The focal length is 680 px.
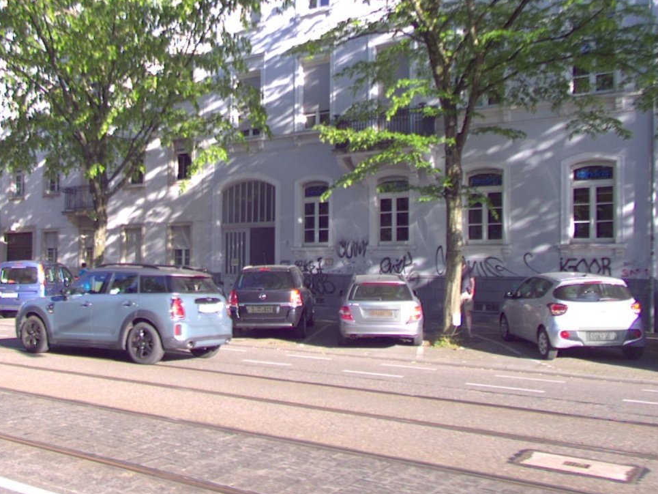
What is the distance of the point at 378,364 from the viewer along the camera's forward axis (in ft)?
40.4

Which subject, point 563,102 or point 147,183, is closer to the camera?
point 563,102

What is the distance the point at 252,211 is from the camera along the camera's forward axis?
2551 cm

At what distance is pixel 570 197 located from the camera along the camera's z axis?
712 inches

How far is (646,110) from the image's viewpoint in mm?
14390

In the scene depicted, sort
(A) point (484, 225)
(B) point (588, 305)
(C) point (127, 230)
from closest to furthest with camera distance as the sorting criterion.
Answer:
(B) point (588, 305), (A) point (484, 225), (C) point (127, 230)

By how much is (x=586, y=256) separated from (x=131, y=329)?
11.9 metres

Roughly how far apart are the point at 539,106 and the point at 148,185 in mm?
14055

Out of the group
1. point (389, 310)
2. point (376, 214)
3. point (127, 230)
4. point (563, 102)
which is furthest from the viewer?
point (127, 230)

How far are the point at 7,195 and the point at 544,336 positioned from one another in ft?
82.7

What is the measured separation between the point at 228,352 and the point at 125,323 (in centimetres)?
191

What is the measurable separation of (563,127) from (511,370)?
334 inches

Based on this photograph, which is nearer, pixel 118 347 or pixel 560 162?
pixel 118 347

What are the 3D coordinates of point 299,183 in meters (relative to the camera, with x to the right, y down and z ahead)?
(-0.97, -1.98, 21.83)

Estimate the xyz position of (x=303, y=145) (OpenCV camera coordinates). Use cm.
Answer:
(-87, -315, 2193)

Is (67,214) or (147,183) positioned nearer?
(147,183)

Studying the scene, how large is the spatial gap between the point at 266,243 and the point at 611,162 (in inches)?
505

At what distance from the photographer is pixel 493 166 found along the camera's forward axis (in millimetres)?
18927

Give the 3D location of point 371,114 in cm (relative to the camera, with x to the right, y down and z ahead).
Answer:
(123, -389, 2078)

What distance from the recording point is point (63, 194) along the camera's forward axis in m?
27.5

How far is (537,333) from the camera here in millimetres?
13333

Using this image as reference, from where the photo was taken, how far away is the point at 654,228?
16938 mm

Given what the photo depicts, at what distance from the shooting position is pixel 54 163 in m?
24.0
